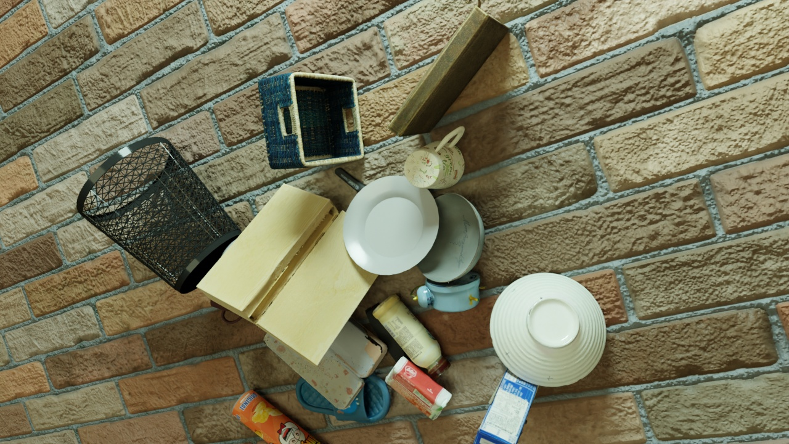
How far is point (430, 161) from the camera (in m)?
0.87
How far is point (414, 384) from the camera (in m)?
1.00
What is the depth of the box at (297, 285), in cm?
98.1
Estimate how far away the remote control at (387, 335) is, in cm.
105.2
